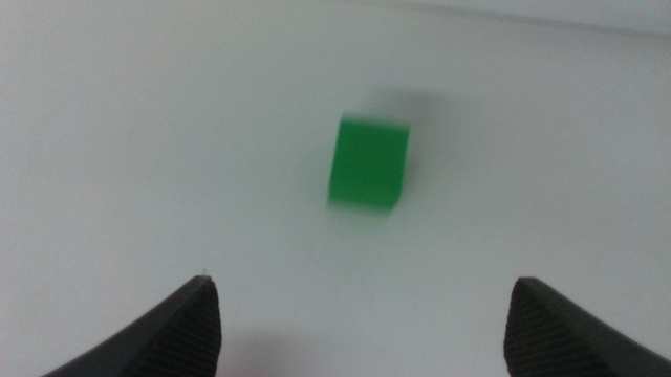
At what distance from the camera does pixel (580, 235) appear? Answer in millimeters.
Looks like 370 millimetres.
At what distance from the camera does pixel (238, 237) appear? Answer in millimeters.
Looks like 352 millimetres.
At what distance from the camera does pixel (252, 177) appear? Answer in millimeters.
Looks like 366 millimetres.
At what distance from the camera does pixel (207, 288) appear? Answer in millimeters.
Looks like 110 millimetres.
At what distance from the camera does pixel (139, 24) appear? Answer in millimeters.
Looks like 397 millimetres.
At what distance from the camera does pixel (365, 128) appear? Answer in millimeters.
Looks like 327 millimetres.
